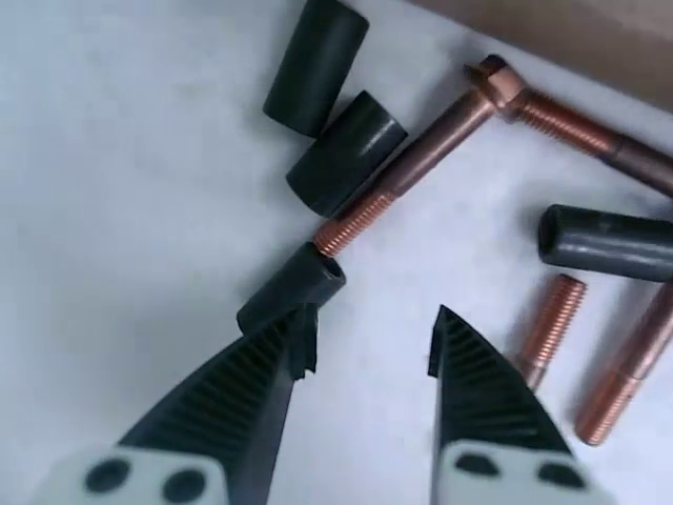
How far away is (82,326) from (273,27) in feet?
0.403

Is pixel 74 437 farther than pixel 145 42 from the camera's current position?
Yes

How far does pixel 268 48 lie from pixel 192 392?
0.100 metres

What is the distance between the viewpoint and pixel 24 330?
0.573ft

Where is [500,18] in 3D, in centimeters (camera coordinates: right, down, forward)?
(3.8, -5.8, 11.8)

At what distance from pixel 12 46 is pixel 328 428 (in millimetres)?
165

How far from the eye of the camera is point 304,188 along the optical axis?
0.134 m

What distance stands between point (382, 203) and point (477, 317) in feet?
0.169

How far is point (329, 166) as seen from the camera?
0.132 metres

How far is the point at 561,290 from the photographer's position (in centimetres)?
14.6

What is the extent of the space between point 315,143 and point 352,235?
0.098 feet

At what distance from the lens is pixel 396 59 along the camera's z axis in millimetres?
139

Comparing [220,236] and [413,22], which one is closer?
[413,22]

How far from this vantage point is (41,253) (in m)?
0.166

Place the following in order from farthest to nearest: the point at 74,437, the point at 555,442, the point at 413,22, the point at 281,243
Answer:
the point at 74,437, the point at 281,243, the point at 413,22, the point at 555,442

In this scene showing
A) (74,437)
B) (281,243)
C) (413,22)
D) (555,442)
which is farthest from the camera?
(74,437)

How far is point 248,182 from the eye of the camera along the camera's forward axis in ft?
0.499

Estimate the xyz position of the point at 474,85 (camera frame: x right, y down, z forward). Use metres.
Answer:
(0.035, -0.045, 0.128)

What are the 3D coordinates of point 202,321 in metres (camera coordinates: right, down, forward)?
(-0.051, 0.024, 0.167)

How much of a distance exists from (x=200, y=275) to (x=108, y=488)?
0.098 m

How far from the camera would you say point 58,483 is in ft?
0.226

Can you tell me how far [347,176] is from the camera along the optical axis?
5.23 inches

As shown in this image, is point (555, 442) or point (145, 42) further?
point (145, 42)
